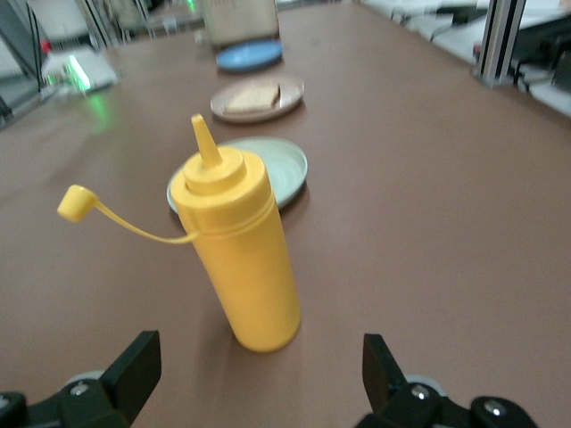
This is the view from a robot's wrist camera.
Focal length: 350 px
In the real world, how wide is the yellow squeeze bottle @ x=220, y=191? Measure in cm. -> It's about 5.9 cm across.
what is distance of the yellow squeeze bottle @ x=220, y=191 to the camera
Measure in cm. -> It's roughly 19.5 cm from the lens.
